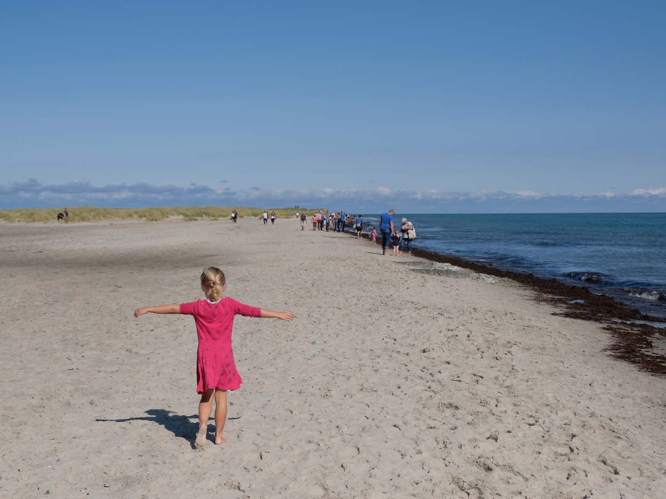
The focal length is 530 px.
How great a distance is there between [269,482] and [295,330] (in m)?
5.92

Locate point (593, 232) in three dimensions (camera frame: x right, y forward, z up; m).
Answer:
(37.34, 75.71, 2.40)

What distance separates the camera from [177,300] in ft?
45.4

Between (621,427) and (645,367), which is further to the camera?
(645,367)

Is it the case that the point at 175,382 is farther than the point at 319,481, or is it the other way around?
the point at 175,382

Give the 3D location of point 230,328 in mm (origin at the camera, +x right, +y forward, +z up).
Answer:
(-990, 5200, -765)

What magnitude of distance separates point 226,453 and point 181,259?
19.4 metres

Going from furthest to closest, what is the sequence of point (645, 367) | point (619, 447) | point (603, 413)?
1. point (645, 367)
2. point (603, 413)
3. point (619, 447)

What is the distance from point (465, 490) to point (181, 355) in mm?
5677

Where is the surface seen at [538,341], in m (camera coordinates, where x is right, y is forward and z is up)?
(3.98, 10.26, -1.80)

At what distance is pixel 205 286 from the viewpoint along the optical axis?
16.4ft

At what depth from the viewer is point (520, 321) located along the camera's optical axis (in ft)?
39.8

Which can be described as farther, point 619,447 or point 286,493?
point 619,447

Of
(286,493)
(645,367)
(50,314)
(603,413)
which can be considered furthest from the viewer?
(50,314)

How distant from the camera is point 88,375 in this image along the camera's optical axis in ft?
25.6

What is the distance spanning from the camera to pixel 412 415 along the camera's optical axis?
6222 millimetres

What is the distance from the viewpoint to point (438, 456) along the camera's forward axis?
5.21 meters

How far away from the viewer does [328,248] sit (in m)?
29.5

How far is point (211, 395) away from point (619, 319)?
12.4 meters

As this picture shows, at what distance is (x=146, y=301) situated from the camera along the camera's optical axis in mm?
13448

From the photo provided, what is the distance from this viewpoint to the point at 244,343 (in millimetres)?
9696

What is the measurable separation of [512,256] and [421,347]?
28.3m

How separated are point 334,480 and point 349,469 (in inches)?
9.2
